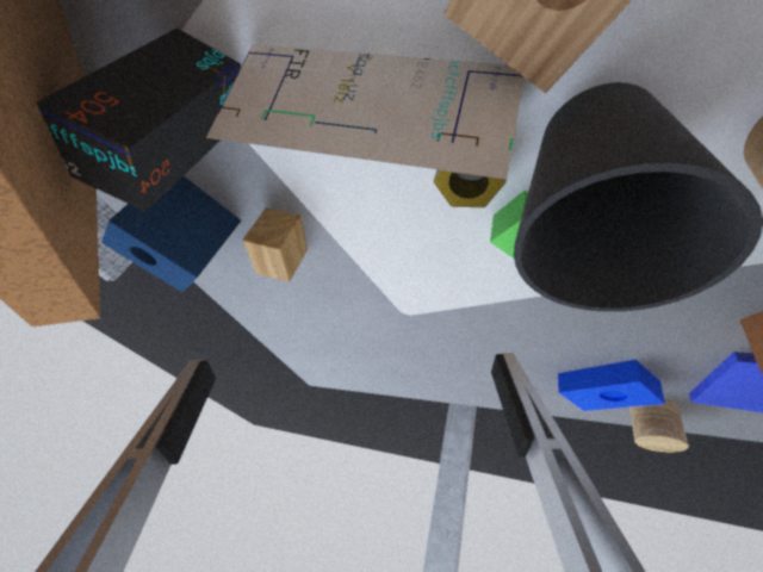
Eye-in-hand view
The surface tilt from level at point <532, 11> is 0 deg.
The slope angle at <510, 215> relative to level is 90 deg.
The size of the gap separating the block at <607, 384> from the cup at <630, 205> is 21.4 cm.
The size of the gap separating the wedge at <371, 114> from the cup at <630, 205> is 1.2 cm.
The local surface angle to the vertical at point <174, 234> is 0 deg.
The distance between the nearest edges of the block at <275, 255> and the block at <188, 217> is 3.2 cm.
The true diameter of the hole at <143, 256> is 2.3 cm.
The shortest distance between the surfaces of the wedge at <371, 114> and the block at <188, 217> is 13.6 cm.
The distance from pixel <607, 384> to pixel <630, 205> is 23.3 cm.
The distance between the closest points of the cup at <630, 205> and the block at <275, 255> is 18.9 cm.
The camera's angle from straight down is 54 deg.
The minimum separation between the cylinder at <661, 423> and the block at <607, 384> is 3.1 cm.
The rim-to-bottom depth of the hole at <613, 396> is 0.4 cm.
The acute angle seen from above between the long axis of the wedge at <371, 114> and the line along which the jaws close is 0 deg.
